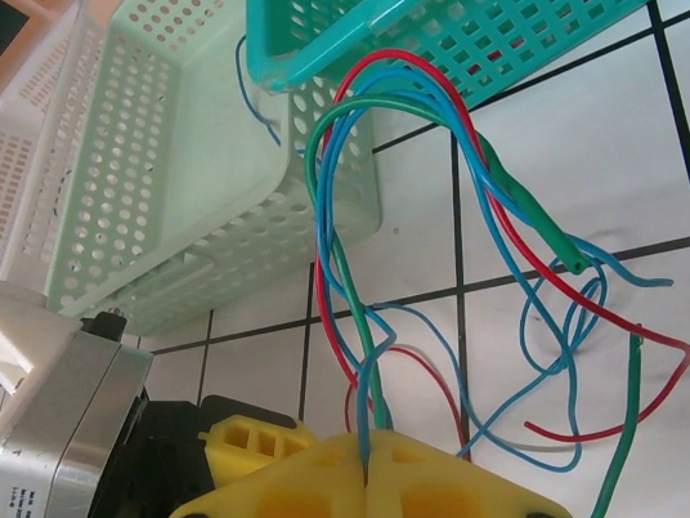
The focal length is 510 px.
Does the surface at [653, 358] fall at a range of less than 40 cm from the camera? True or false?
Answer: true
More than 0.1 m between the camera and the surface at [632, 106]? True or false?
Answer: true
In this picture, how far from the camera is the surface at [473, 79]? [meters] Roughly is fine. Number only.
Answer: 0.24
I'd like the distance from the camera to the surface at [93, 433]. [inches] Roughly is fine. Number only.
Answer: 5
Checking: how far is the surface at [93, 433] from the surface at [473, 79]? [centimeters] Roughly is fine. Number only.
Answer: 21
